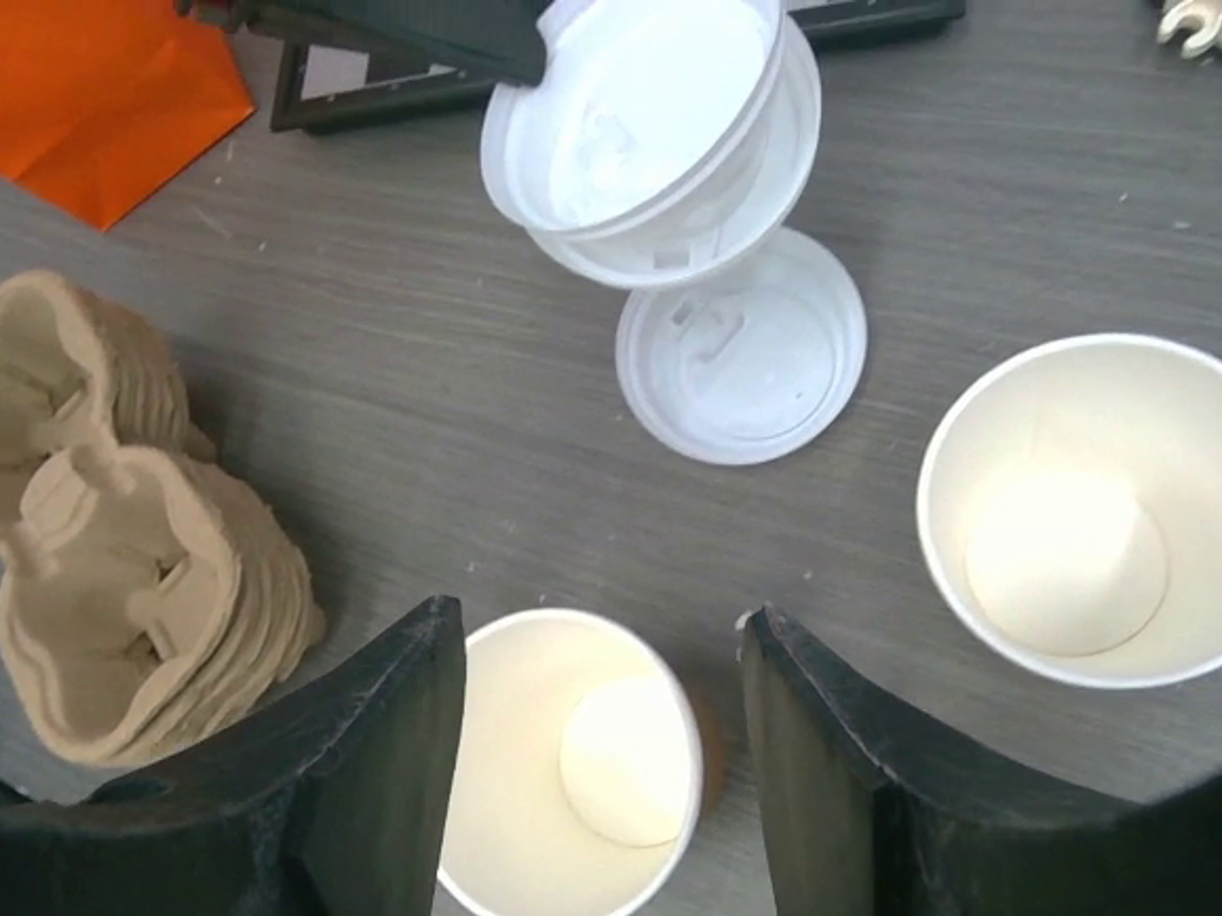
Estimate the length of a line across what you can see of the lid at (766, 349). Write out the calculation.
True span: about 9.0 cm
Edges: (632, 408), (863, 307)
Span in the image = sqrt((863 - 632)^2 + (408 - 307)^2) = 252 px
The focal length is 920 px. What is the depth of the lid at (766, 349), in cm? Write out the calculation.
Distance from the camera = focal length * true span / span in the image = 920 * 9.0 / 252 = 32.9 cm
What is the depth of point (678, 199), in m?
0.220
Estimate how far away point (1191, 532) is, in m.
0.270
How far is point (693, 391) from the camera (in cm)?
33.8
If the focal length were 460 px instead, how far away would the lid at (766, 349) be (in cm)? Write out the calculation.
Distance from the camera = focal length * true span / span in the image = 460 * 9.0 / 252 = 16.4 cm
